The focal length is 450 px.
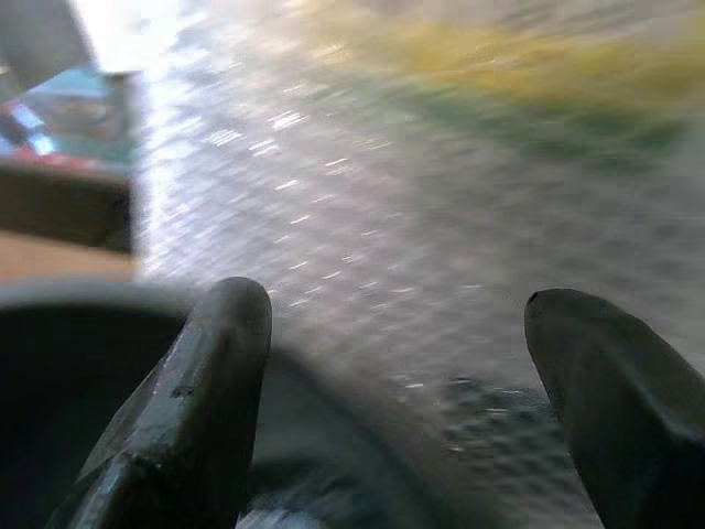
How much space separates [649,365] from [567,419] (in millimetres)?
22

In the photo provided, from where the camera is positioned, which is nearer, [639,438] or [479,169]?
[639,438]

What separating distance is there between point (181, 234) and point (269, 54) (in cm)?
8.7

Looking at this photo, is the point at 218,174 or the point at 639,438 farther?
the point at 218,174

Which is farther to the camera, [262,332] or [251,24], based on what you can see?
[251,24]

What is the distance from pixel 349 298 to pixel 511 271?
52mm

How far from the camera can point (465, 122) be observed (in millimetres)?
106

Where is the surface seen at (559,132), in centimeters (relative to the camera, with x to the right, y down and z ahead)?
(4.5, -2.9, 9.9)

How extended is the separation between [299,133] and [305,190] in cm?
1.7

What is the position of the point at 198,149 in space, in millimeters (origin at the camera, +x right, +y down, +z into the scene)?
(-53, -38, 148)

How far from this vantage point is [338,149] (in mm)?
122

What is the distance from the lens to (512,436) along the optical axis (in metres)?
0.155

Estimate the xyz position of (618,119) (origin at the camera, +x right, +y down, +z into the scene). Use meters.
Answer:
(0.054, -0.030, 0.093)

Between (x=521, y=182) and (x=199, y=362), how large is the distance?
0.276 feet

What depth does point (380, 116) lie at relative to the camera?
112 mm

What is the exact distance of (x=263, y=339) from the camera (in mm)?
90

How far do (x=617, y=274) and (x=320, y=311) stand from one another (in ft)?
0.298

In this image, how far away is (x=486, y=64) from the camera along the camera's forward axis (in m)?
0.096

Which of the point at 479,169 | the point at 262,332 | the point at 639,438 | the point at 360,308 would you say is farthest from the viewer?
the point at 360,308

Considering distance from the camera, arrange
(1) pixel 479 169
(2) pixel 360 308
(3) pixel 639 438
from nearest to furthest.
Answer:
(3) pixel 639 438 < (1) pixel 479 169 < (2) pixel 360 308

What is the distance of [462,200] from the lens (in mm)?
118

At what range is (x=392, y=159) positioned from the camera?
0.118 m

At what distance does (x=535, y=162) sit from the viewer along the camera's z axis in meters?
0.105
